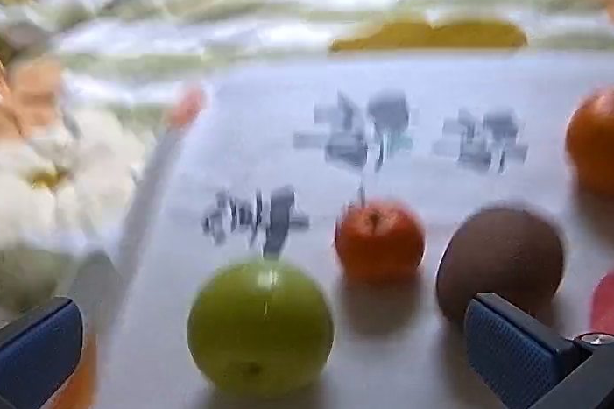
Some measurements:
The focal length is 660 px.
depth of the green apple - 9 inches
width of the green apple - 2 inches
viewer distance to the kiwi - 9 inches
